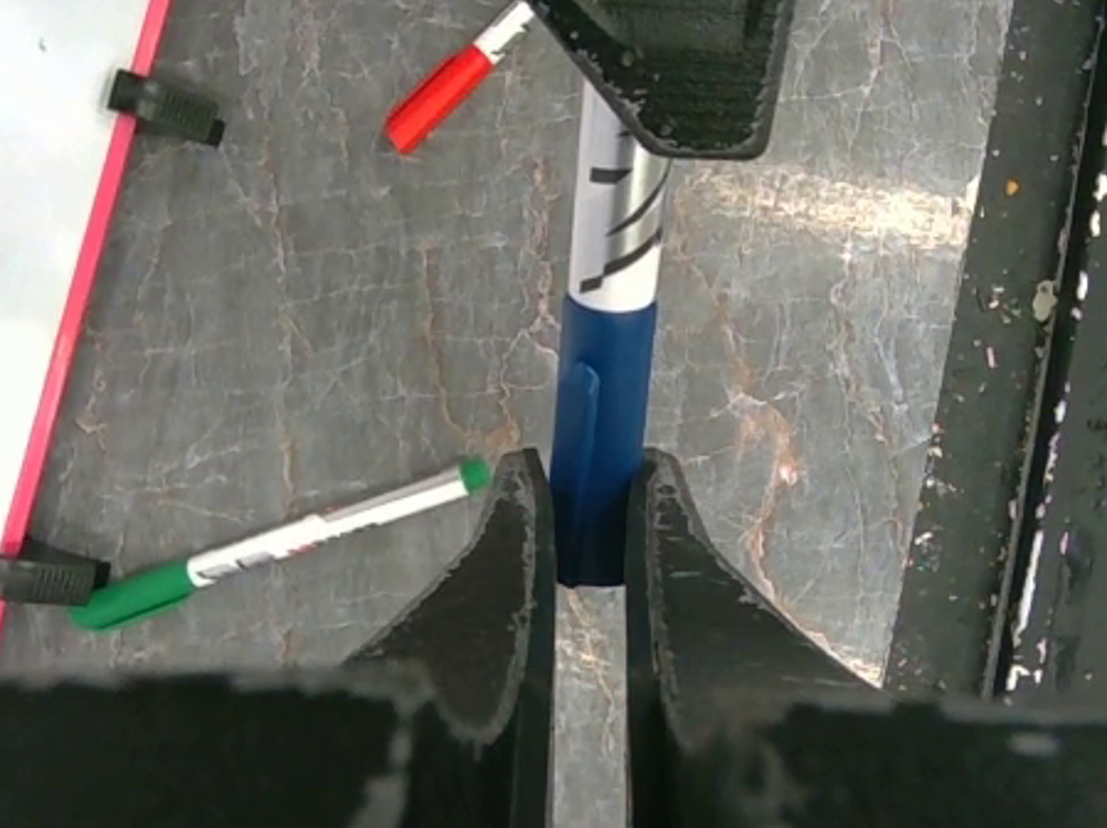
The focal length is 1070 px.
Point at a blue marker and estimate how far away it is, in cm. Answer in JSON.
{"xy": [612, 292], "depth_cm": 11.9}
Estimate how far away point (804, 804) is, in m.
0.032
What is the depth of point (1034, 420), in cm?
34.9
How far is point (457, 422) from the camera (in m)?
0.349
